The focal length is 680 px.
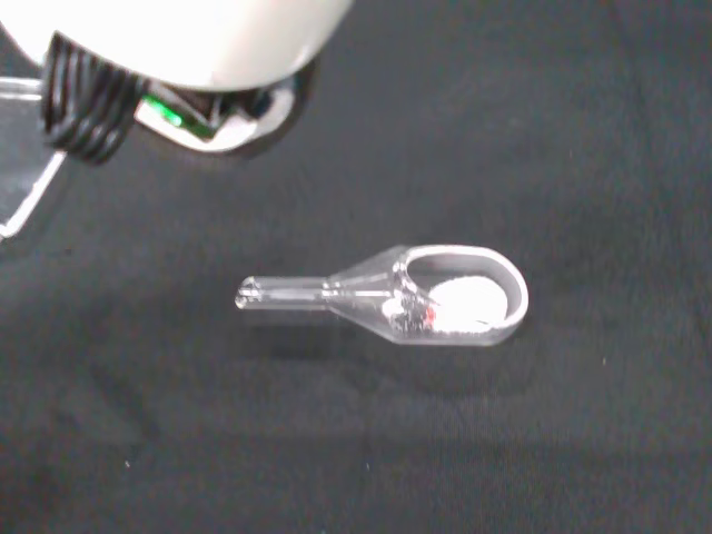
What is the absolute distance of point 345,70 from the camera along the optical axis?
347 millimetres

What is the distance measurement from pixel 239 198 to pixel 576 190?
146 millimetres

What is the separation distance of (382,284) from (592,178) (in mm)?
114

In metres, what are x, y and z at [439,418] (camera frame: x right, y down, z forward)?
(0.028, 0.052, 0.234)

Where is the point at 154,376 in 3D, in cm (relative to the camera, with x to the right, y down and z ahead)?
(-7.5, 4.0, 25.1)

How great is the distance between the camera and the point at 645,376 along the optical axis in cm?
24.0

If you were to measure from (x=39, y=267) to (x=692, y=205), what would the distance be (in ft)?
0.89

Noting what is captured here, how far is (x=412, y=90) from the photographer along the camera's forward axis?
33.5cm

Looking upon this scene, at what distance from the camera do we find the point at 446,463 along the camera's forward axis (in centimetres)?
22.5

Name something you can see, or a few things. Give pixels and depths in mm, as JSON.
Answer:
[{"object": "weighing funnel", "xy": [412, 294], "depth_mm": 247}]

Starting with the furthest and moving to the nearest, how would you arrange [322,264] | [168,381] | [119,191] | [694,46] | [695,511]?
[694,46] > [119,191] > [322,264] > [168,381] > [695,511]

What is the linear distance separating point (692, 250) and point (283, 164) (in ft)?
0.58

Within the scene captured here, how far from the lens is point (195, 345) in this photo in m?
0.26

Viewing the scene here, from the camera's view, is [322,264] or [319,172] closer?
[322,264]

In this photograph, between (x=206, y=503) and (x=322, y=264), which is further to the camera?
(x=322, y=264)

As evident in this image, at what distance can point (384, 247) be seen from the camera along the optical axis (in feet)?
0.92

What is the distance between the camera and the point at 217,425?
238 mm

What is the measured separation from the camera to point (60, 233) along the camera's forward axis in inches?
11.59
